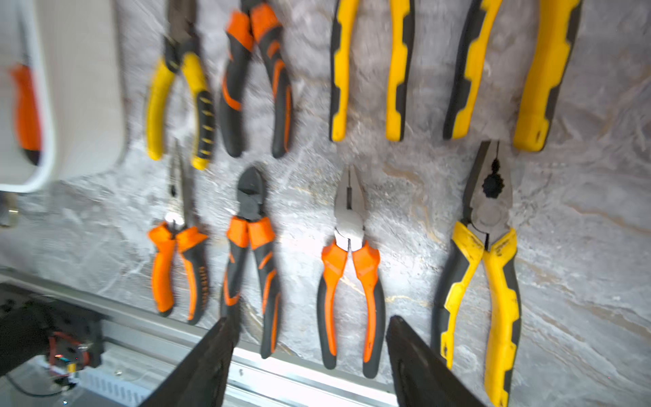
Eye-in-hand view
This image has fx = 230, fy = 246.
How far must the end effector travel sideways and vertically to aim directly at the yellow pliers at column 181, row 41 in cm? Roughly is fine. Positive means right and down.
[-11, -11]
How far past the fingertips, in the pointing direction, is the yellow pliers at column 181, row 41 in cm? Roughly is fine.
15
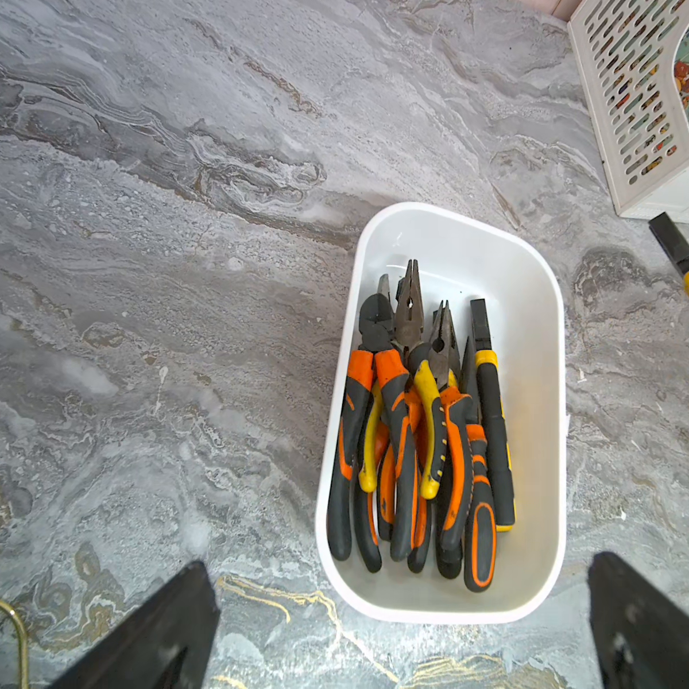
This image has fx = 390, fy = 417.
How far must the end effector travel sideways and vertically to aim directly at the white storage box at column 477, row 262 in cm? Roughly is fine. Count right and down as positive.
[6, -1]
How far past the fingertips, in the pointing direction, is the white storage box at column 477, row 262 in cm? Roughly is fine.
24
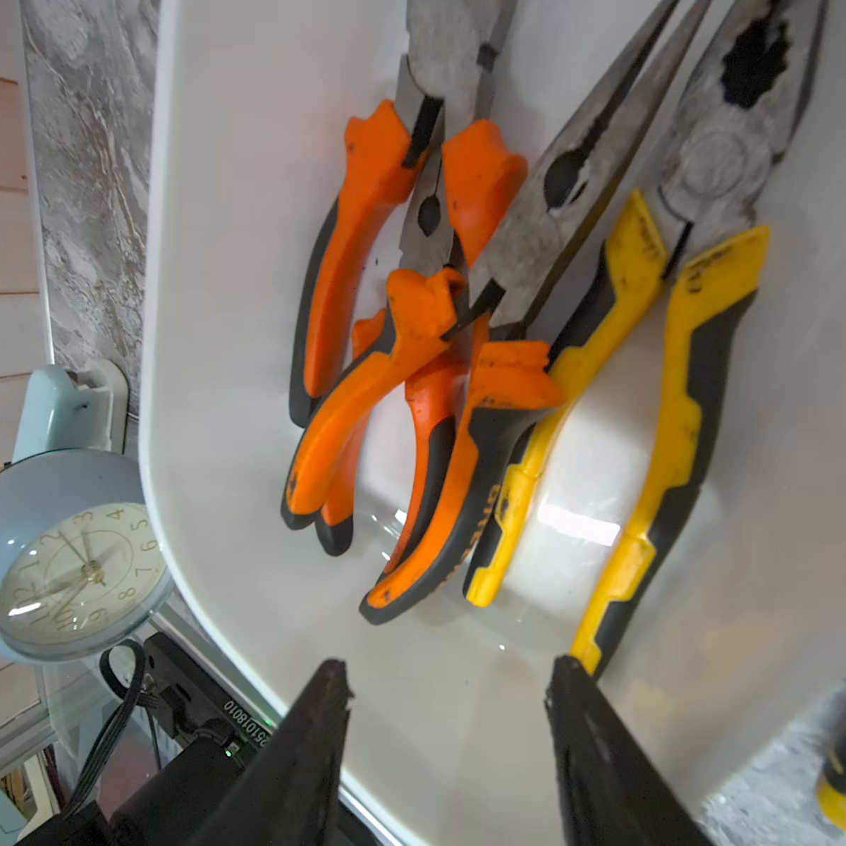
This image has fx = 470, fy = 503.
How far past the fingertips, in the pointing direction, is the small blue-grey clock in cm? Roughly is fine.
9
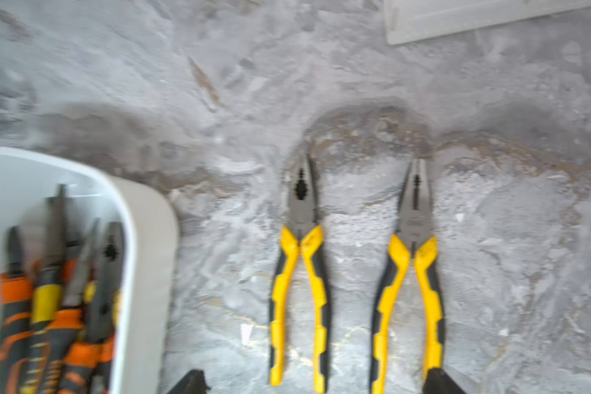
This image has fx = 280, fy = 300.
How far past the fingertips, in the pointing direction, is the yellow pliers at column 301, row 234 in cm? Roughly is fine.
13
